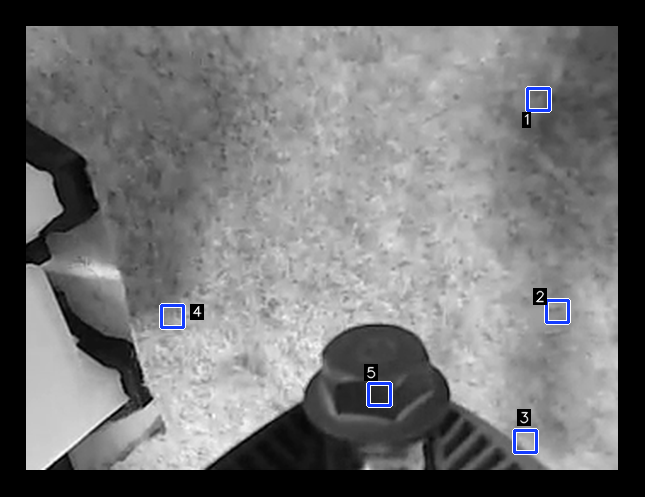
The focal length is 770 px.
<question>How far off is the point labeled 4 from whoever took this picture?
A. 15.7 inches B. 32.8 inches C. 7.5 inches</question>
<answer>C</answer>
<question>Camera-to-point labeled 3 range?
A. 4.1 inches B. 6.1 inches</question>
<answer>B</answer>
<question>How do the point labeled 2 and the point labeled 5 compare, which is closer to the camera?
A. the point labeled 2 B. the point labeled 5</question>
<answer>B</answer>
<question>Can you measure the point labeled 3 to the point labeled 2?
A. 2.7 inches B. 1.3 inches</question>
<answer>B</answer>
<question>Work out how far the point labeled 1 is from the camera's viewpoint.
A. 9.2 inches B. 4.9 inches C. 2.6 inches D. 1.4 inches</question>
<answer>B</answer>
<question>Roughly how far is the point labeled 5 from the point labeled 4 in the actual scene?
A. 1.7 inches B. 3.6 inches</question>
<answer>B</answer>
